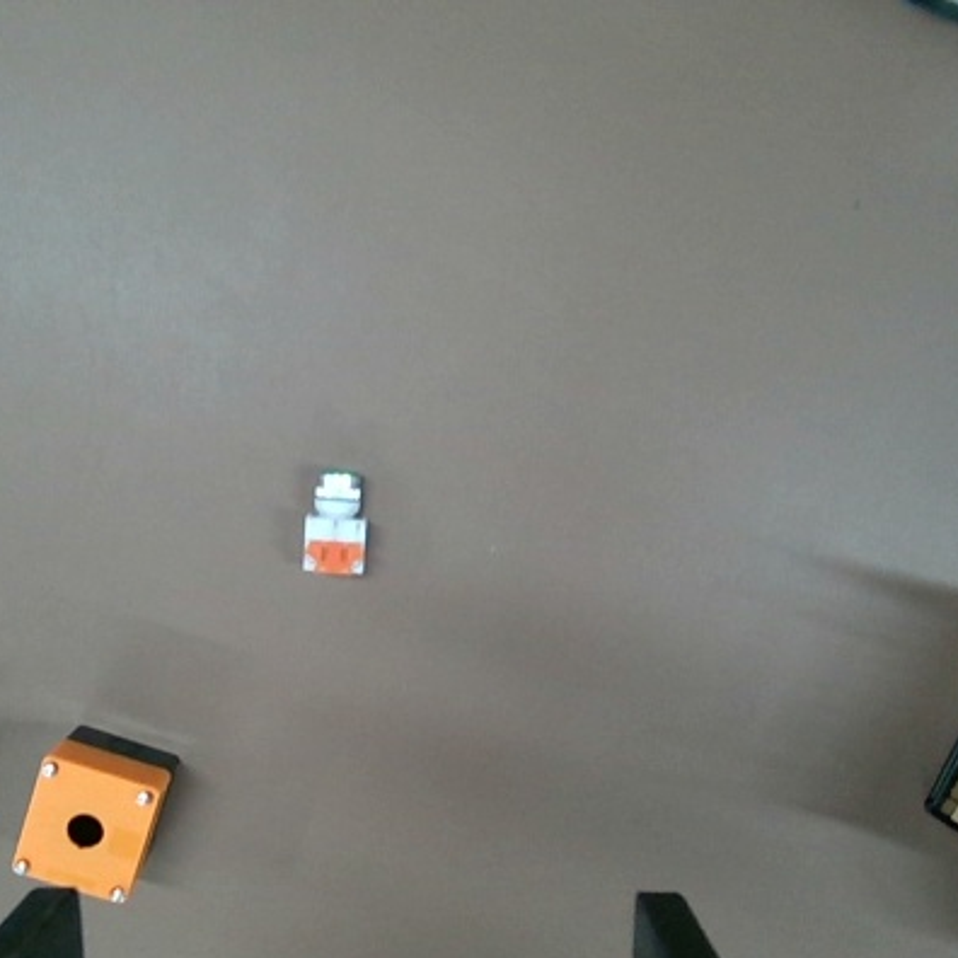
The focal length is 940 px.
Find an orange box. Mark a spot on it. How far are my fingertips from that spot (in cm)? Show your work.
Where the fingertips would meet: at (357, 945), depth ≈ 16.4 cm
Orange box: at (100, 792), depth ≈ 55.5 cm
Forward = object depth - fingertip depth = 55.5 - 16.4 = 39.1 cm
Right of the fingertips ≈ -17.7 cm
Down from the fingertips ≈ 5.7 cm
Total distance = √(forward² + right² + down²) = √(39.1² + (-17.7)² + 5.7²) = 43.3 cm
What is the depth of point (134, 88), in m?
0.550
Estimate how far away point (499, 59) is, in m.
0.560
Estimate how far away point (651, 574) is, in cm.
61.5
